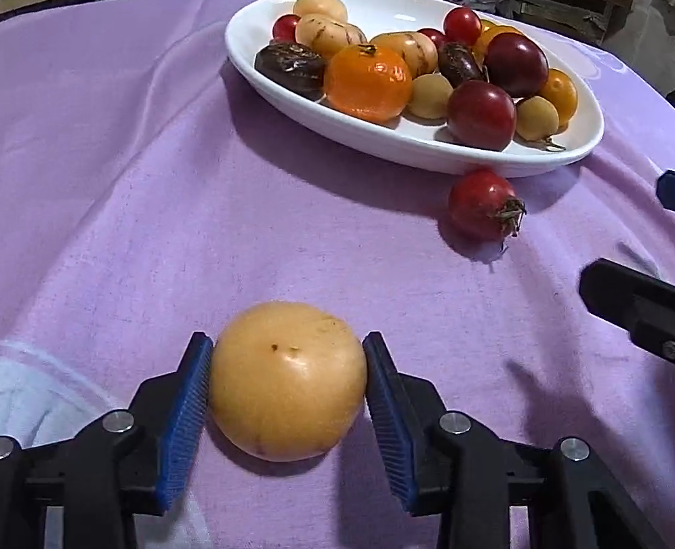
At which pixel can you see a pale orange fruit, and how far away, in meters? (288, 379), 0.10 m
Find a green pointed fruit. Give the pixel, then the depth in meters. I can't answer that: there isn't a green pointed fruit in the photo.
